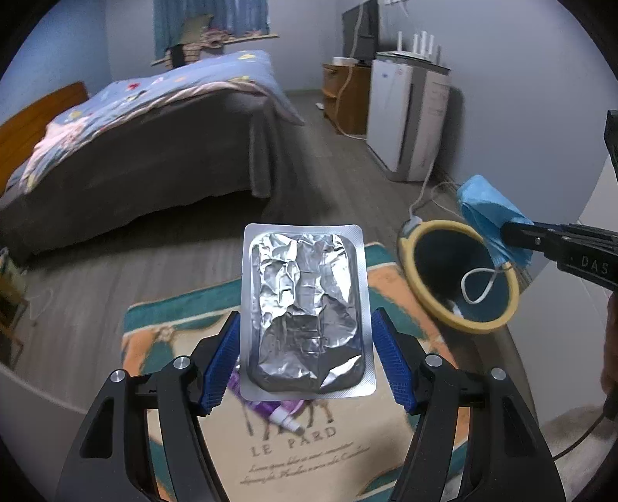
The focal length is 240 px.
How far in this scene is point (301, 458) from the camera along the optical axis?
0.214m

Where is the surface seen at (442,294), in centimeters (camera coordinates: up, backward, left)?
(-11.9, -57.4, -36.7)

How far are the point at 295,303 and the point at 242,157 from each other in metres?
0.656

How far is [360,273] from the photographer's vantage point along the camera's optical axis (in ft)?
0.406

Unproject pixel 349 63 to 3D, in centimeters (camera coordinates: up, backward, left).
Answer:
(119.3, -115.5, -25.5)

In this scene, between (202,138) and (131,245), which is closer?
(202,138)

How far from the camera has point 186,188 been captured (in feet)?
2.319

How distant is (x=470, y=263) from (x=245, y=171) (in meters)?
0.678

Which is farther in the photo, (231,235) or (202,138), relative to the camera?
(231,235)

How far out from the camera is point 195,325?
1.111 feet

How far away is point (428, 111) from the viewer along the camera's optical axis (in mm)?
805

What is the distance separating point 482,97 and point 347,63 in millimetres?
908

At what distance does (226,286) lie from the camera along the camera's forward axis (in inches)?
15.26

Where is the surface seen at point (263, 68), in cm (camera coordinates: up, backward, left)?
(68.4, -69.1, 17.1)

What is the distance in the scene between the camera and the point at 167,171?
2.144ft

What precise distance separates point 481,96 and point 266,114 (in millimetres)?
846

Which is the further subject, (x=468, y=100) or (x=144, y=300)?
(x=468, y=100)

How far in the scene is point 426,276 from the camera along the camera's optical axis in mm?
560

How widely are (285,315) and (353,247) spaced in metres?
0.052

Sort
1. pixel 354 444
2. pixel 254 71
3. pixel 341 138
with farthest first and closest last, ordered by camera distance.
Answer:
1. pixel 341 138
2. pixel 254 71
3. pixel 354 444

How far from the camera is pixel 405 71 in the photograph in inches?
27.21

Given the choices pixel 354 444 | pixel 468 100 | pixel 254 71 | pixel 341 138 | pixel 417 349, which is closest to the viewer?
pixel 417 349

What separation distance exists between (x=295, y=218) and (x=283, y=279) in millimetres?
774
